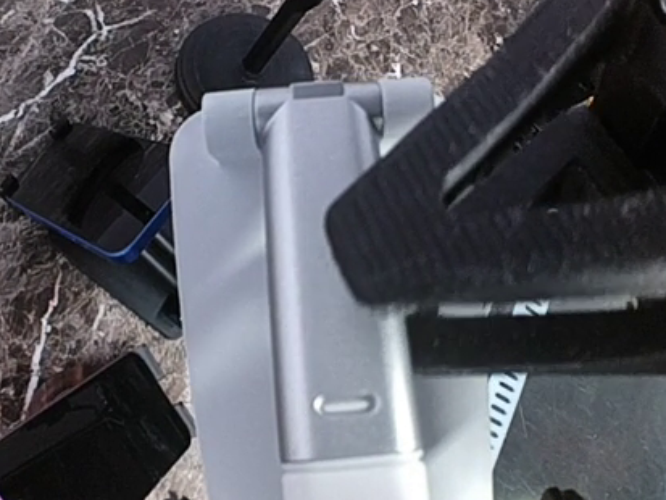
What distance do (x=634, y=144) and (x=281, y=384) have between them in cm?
8.8

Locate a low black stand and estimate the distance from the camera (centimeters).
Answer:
(126,279), 34.5 centimeters

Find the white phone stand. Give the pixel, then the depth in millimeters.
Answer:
[321, 328], 81 millimeters

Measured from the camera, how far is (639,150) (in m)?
0.105

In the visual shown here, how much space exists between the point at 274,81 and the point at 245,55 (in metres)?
0.032

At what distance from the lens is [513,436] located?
451 mm

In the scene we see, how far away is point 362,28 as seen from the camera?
48.3cm

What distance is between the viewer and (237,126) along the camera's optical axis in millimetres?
103

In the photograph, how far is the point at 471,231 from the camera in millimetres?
64

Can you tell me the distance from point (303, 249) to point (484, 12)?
572mm

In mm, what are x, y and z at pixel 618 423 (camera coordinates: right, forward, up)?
(296, 508, -184)

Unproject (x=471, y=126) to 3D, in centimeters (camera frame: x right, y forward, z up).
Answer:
(1.8, 7.0, 1.6)

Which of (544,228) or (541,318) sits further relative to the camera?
(541,318)

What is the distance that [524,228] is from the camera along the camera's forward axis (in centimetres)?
6.2

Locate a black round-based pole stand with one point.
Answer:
(234, 55)

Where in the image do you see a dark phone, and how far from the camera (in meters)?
[83, 466], 0.240 meters

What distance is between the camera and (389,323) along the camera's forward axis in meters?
0.082

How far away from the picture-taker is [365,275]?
6.6 cm

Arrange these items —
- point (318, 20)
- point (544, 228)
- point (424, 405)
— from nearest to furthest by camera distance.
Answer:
point (544, 228), point (424, 405), point (318, 20)

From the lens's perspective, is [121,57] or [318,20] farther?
[318,20]
